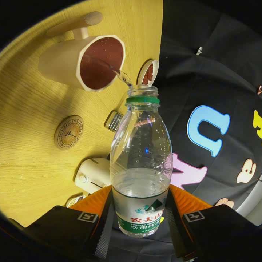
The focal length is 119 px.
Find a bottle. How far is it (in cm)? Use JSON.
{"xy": [141, 156], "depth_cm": 9.5}
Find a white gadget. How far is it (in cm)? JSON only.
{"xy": [93, 174], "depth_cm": 33.2}
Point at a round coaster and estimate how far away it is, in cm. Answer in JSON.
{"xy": [69, 132], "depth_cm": 24.3}
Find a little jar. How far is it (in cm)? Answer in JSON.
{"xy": [113, 121], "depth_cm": 41.1}
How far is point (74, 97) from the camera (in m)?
0.220
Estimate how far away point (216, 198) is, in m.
0.624
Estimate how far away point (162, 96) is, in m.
0.727
